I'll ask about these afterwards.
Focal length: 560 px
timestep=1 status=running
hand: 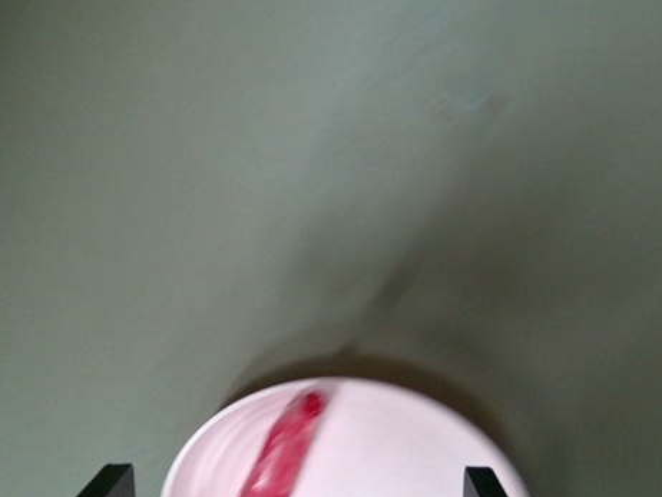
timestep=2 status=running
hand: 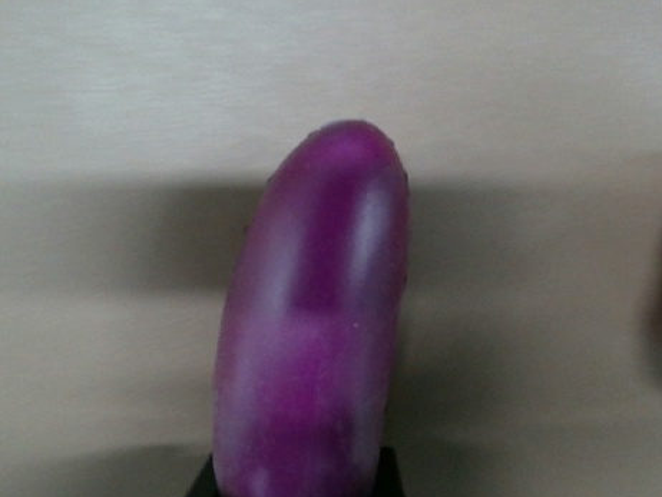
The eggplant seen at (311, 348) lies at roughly ten centimetres from the camera.
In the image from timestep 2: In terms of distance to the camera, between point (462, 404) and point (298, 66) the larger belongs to point (462, 404).
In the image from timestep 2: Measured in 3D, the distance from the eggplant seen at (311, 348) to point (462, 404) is eight centimetres.
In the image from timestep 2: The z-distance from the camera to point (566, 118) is fifteen centimetres.
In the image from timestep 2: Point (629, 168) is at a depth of fifteen centimetres.
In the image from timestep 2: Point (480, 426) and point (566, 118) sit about nine centimetres from each other.
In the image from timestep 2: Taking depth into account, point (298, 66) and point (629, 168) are ten centimetres apart.
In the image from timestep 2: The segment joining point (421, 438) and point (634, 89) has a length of eleven centimetres.
